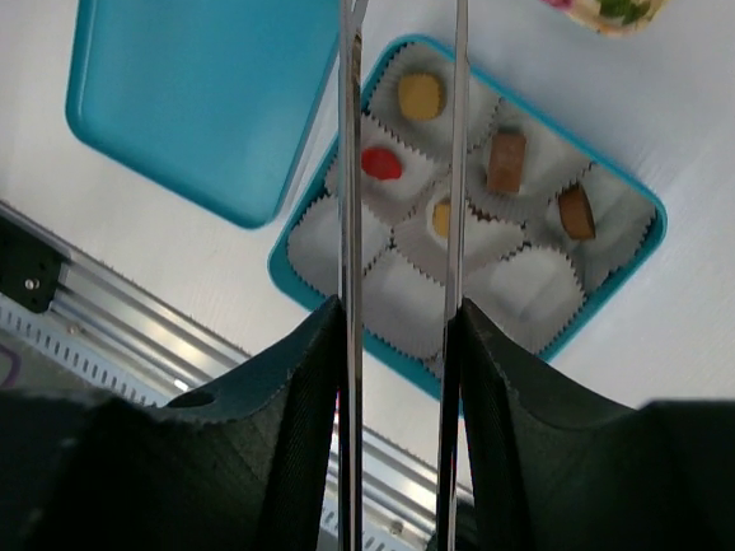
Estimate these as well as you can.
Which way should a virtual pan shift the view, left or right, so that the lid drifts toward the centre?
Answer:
Left
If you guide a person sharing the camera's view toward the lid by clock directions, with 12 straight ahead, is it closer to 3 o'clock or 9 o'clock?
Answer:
9 o'clock
